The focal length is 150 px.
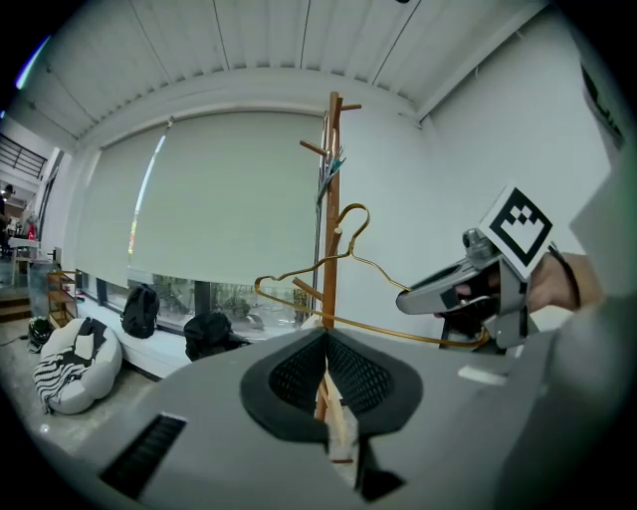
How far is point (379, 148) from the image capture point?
1059 mm

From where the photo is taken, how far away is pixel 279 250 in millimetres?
1065

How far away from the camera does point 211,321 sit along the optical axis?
821 millimetres

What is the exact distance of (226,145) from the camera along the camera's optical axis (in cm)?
103.5

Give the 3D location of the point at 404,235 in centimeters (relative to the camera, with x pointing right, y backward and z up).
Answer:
(62.9, -103.9, 13.2)

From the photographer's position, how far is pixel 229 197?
102.1cm

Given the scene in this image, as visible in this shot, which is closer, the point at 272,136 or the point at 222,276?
the point at 222,276

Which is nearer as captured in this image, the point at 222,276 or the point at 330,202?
the point at 330,202

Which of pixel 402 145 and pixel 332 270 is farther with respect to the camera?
pixel 402 145

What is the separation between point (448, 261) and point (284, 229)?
134.4 centimetres

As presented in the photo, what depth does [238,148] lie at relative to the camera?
3.458 feet

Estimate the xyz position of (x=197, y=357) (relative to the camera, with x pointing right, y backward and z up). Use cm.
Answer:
(-76.9, -66.9, -65.0)

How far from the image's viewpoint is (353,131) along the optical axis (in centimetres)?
102.7

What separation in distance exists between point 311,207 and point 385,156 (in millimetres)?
759

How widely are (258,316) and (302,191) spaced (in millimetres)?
1118

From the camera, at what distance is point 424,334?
1027 mm

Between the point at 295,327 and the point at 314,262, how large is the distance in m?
0.660

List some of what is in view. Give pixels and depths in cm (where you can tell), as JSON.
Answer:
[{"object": "hanger", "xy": [379, 326]}, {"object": "coat stand", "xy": [332, 198], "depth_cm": 37.0}]
